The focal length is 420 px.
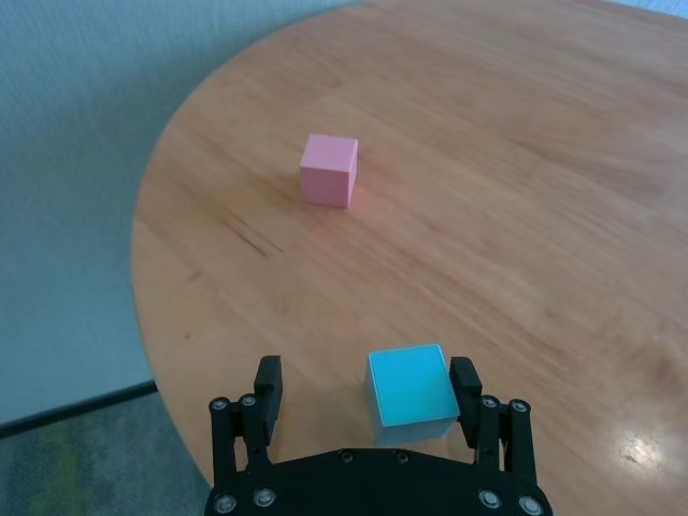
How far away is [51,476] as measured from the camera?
84.5 centimetres

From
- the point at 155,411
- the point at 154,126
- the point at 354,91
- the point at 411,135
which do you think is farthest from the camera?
the point at 155,411

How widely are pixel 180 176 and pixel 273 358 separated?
16.4cm

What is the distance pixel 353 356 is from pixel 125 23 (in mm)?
400

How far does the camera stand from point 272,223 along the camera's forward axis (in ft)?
0.840

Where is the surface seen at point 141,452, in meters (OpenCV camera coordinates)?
(-0.415, 0.398, 0.877)

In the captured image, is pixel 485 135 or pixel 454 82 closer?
pixel 485 135

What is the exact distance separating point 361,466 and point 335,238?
0.159 meters

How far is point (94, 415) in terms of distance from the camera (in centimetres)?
91.8

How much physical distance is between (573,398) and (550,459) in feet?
0.105

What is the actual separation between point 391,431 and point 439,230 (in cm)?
13.3

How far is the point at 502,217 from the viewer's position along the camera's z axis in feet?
0.856

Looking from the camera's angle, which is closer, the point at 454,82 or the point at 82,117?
the point at 454,82

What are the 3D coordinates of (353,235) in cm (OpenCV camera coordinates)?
(0.8, -1.6, 25.0)

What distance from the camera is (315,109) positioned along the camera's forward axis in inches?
12.99

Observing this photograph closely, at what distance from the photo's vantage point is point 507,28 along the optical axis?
0.416 meters

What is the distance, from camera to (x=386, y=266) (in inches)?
9.35

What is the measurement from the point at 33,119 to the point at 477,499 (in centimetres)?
53.4

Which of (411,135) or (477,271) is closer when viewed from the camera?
(477,271)

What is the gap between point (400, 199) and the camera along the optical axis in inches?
10.63

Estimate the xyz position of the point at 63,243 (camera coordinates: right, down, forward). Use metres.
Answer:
(-0.375, -0.026, 0.570)

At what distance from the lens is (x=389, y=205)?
266 millimetres

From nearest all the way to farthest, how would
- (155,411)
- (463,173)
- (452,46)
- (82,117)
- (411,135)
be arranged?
(463,173)
(411,135)
(452,46)
(82,117)
(155,411)
